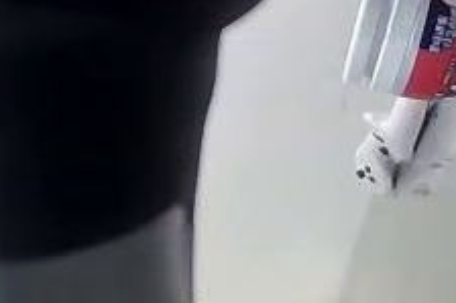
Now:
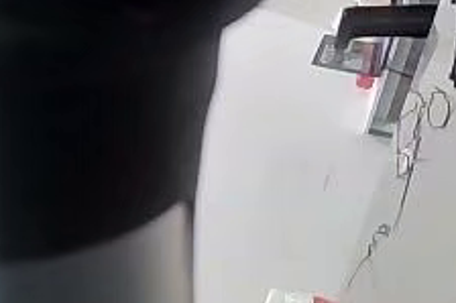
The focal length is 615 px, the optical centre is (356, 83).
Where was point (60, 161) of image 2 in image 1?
on the gripper
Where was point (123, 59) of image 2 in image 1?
on the gripper
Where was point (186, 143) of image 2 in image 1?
on the gripper
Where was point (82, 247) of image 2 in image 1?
on the gripper
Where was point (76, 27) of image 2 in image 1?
on the gripper
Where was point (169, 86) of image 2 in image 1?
on the gripper
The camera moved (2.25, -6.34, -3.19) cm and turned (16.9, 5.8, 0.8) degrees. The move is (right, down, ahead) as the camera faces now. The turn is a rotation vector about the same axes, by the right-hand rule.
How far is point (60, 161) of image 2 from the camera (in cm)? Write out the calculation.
Same point in image 1: it moves with the camera, so can't triangulate
Depth ≈ 5.6 cm
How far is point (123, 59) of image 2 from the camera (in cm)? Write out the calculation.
Same point in image 1: it moves with the camera, so can't triangulate
Depth ≈ 5.4 cm
